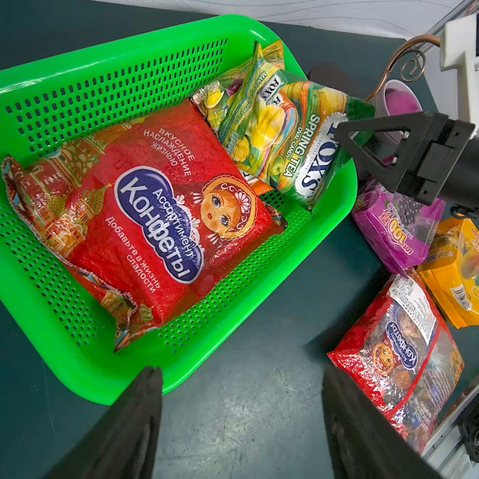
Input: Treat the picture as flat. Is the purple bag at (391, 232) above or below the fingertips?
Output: Above.
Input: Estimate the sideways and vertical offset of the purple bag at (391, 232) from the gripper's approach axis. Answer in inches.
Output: 9.0 in right; 3.9 in down.
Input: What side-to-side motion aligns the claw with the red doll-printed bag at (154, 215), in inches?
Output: 3.4 in left.
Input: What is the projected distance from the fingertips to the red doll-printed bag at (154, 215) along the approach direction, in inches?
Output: About 6.8 in.
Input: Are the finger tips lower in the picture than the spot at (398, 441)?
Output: No.
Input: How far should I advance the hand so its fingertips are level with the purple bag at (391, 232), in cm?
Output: About 31.1 cm.
